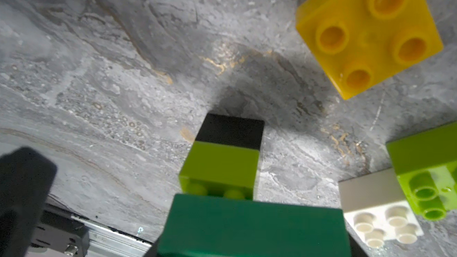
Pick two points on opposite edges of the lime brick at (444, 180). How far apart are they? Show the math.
Real size ≈ 3.6 cm
Edges: (429, 130), (454, 209)
Size in pixels = √((454 - 429)² + (209 - 130)²) = 83 px
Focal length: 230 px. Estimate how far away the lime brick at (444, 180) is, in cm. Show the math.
Depth = focal length × real size / size in pixels = 230 × 3.6 / 83 = 10.0 cm
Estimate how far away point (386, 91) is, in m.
0.101
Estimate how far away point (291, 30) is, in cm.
9.1
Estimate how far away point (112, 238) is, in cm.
24.1
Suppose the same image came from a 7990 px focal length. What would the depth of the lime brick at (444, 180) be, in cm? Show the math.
Depth = focal length × real size / size in pixels = 7990 × 3.6 / 83 = 346.6 cm
